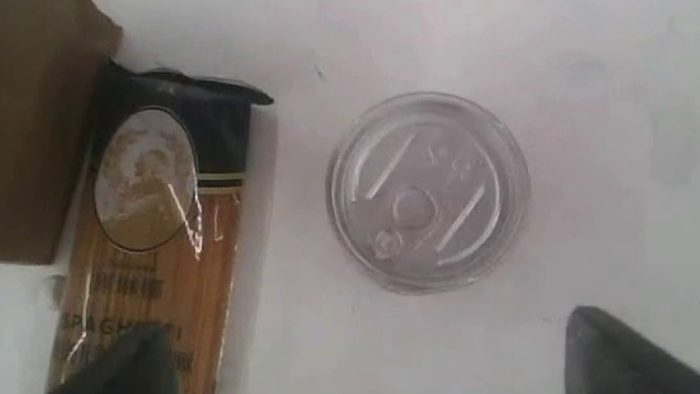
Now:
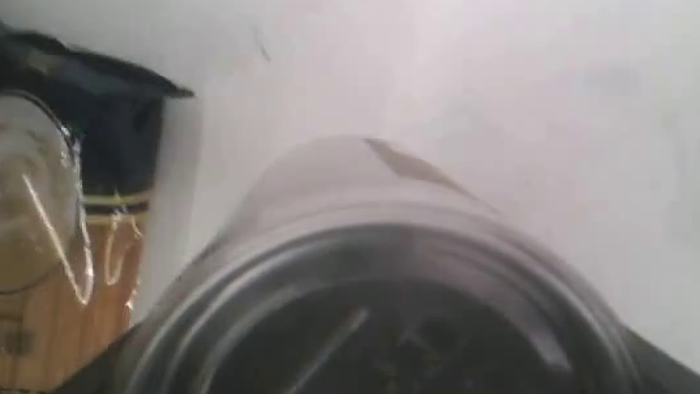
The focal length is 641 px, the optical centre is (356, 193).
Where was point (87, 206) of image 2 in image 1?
[202, 182]
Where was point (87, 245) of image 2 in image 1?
[200, 214]
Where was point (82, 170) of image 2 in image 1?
[197, 156]
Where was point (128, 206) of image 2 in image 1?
[230, 181]
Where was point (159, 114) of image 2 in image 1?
[249, 117]
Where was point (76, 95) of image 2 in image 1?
[193, 104]
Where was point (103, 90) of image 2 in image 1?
[211, 100]
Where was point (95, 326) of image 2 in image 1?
[206, 276]
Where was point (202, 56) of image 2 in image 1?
[276, 82]
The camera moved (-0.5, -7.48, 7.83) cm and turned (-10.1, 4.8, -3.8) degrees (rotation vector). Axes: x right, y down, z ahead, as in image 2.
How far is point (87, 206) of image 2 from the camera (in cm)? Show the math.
Same point in image 1: (202, 182)
Lens distortion: small
Without the rotation = (202, 182) rotated by (10.1, -4.8, 3.8) degrees = (145, 53)
Parallax in y = 53 - 206 = -153 px
Pixels from centre = 53 - 193 = -140 px
Depth = (focal length * move down - pixels from centre * move ahead) / parallax = (641 * (-7.48) - (-140) * 7.83) / (-153) = (-4794.68 - (-1096.2)) / (-153) = -3698.48 / (-153) = 24.2 cm
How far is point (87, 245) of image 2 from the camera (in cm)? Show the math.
Same point in image 1: (200, 214)
Lens distortion: small
Without the rotation = (200, 214) rotated by (10.1, -4.8, 3.8) degrees = (142, 87)
Parallax in y = 87 - 245 = -158 px
Pixels from centre = 87 - 193 = -106 px
Depth = (focal length * move down - pixels from centre * move ahead) / parallax = (641 * (-7.48) - (-106) * 7.83) / (-158) = (-4794.68 - (-829.98)) / (-158) = -3964.7 / (-158) = 25.1 cm
